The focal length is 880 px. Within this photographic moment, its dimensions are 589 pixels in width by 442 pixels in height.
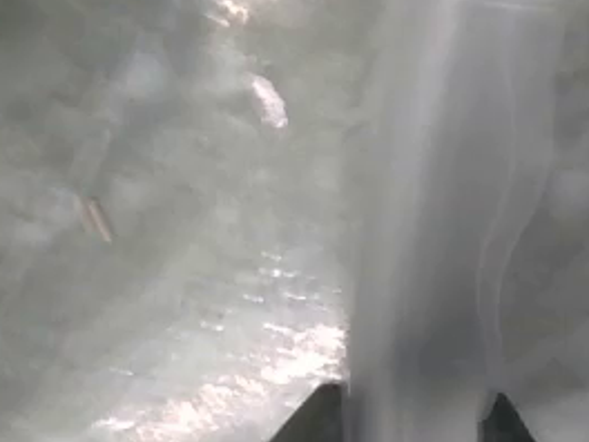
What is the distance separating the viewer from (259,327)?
6.26 inches

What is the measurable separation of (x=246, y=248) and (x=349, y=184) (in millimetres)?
22

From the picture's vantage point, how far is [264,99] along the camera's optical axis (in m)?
0.146

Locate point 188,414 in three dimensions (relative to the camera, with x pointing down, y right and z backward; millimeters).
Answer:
(36, -20, -168)

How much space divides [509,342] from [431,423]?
22 millimetres

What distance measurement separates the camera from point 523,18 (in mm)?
132

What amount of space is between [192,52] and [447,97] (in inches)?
1.61

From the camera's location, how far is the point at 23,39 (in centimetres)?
15.2

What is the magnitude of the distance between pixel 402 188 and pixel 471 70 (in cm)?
2.2

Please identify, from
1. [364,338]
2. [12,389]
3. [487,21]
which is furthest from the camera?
[12,389]

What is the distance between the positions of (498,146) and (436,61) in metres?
0.017

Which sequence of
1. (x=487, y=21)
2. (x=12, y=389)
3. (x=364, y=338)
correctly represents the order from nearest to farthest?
1. (x=487, y=21)
2. (x=364, y=338)
3. (x=12, y=389)

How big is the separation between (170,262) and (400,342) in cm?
4.2

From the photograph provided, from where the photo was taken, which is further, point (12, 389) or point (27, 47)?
point (12, 389)

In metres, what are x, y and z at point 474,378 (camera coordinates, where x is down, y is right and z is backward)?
(0.028, 0.032, -0.152)

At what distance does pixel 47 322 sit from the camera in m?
0.169

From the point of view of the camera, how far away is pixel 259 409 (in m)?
0.164

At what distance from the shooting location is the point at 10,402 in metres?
0.177

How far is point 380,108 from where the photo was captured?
141 mm

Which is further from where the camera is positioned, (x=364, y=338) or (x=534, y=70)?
(x=364, y=338)

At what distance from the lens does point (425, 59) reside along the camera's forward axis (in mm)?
137

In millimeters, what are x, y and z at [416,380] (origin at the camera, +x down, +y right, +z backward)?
(29, 22, -155)

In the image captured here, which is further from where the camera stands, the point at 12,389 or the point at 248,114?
the point at 12,389
